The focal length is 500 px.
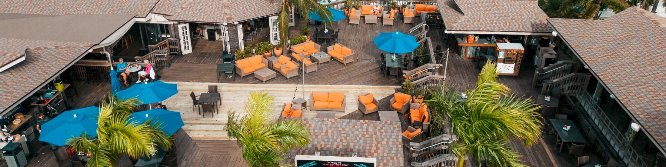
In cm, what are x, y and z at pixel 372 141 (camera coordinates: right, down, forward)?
(134, 195, 1686)

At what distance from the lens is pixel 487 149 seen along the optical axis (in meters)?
13.9

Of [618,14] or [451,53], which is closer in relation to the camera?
[618,14]

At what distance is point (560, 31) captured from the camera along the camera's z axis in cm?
2130

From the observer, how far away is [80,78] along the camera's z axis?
917 inches

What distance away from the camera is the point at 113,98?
1689 centimetres

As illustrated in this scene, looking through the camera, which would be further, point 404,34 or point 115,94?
point 404,34

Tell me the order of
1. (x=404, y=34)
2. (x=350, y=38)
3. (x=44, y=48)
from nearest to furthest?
(x=44, y=48)
(x=404, y=34)
(x=350, y=38)

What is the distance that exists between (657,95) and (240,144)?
1295 cm

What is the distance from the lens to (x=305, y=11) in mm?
25500

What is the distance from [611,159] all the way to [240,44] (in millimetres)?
17618

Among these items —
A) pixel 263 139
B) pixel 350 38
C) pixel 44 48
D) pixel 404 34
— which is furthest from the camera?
pixel 350 38

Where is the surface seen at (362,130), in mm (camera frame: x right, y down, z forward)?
(1032, 1650, 17406)

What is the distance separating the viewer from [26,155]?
17219 mm

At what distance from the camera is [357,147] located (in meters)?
16.5

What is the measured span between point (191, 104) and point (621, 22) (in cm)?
1822

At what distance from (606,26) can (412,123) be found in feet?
30.9

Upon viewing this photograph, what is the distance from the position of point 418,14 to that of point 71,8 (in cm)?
1955

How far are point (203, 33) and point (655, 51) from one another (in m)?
21.6

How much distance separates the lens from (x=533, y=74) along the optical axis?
2370cm

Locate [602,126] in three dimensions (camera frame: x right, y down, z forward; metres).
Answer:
(9.67, 1.52, 17.83)

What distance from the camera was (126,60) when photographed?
2555cm

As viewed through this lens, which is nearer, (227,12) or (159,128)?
(159,128)
